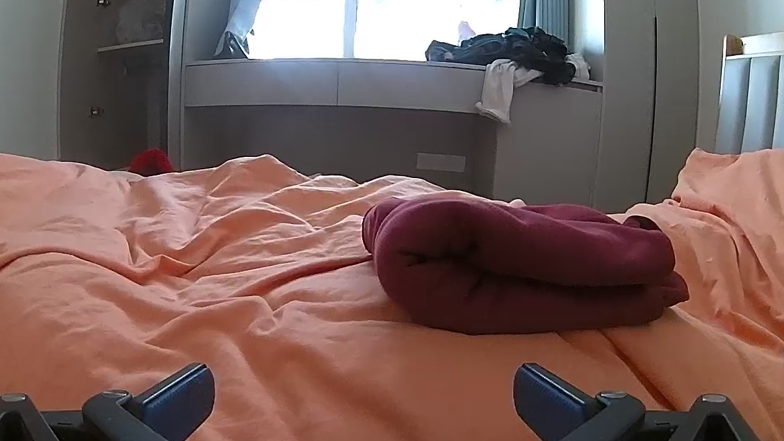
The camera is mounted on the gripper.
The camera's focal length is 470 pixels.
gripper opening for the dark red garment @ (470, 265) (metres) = 0.07
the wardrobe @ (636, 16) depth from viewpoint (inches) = 64
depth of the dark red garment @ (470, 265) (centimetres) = 26
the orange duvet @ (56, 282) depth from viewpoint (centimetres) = 25
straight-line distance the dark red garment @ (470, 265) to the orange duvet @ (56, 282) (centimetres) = 25
